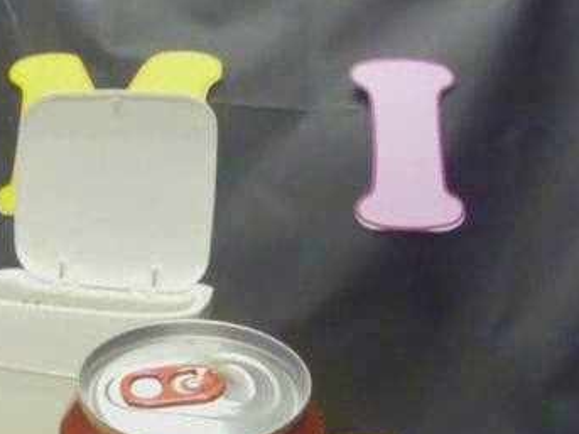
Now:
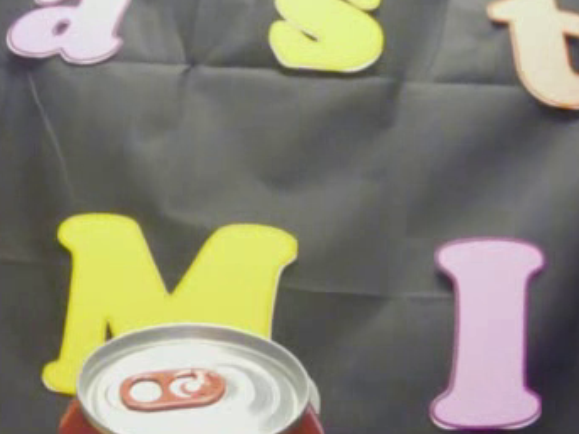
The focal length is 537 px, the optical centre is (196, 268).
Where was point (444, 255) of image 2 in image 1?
[358, 73]
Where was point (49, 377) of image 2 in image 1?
[2, 202]
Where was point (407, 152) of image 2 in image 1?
out of view
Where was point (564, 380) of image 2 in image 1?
[492, 201]
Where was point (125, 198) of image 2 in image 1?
[69, 40]
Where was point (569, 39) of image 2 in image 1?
out of view
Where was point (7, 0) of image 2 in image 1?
out of view
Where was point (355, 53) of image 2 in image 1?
out of view
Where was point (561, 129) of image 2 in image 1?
out of view
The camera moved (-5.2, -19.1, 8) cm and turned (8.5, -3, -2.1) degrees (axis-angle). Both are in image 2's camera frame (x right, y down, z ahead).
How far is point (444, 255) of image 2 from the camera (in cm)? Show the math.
Same point in image 1: (358, 73)
Lens distortion: too large to triangulate
Depth ≈ 70.3 cm
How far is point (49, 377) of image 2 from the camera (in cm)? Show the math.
Same point in image 1: (2, 202)
Lens distortion: too large to triangulate
Depth ≈ 77.9 cm
